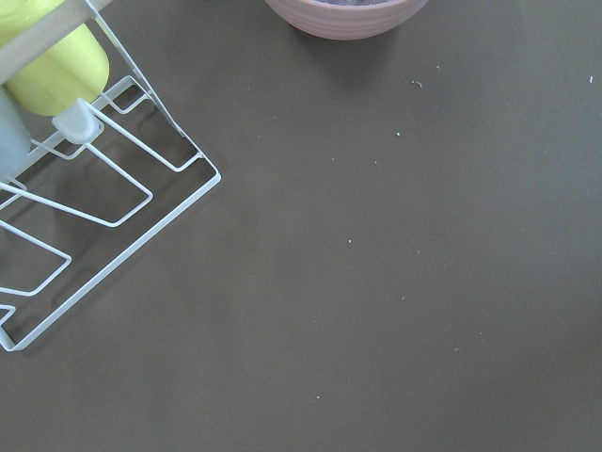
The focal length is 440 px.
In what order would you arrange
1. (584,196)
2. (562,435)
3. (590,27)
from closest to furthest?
(562,435)
(584,196)
(590,27)

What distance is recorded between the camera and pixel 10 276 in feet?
1.23

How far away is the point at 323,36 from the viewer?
1.243 ft

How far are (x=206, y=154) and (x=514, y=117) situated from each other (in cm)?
28.8

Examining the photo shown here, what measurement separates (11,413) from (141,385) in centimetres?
10.8

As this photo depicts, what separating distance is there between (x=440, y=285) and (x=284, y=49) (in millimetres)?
263

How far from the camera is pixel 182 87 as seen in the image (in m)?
0.41

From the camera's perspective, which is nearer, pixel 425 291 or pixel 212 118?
pixel 425 291

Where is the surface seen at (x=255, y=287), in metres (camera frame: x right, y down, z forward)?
(-0.039, 0.051, 0.375)

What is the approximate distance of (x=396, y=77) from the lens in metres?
0.41

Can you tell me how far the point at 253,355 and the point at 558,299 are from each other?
0.864ft

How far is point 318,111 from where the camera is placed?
40.7 centimetres

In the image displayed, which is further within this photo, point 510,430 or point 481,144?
point 481,144

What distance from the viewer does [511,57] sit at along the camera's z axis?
419 millimetres

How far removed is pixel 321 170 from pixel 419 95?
11.9 cm

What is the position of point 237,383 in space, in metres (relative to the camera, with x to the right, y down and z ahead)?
(-0.052, 0.127, 0.359)

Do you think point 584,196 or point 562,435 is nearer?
point 562,435

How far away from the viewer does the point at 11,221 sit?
38.6cm

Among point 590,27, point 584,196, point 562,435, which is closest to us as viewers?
point 562,435

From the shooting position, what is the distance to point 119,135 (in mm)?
401

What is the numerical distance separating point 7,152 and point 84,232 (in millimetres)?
109

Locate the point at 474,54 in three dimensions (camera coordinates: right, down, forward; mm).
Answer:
(166, -167, 420)

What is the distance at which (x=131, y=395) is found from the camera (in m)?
0.36
